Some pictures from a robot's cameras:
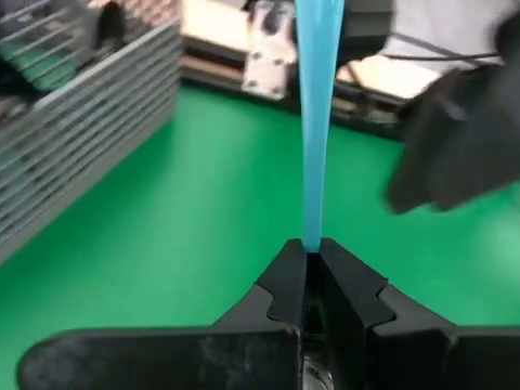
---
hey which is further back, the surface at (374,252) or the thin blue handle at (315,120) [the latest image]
The surface at (374,252)
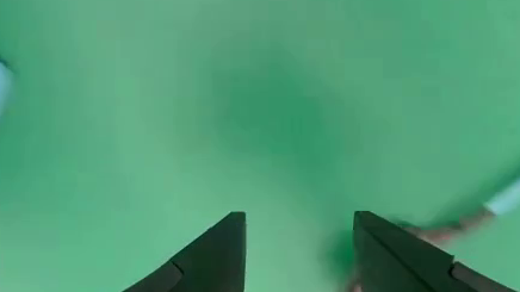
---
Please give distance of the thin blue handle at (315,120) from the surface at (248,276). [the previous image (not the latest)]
27.5 cm
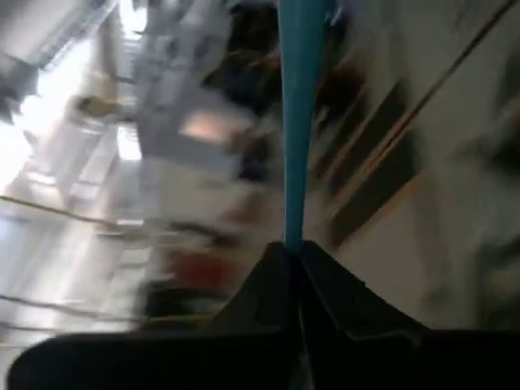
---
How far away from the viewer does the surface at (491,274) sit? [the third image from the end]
41.5 cm
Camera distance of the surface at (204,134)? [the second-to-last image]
18.8 cm
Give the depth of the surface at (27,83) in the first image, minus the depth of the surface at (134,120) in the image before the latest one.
4.0 cm
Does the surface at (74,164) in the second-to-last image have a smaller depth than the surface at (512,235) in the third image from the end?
Yes
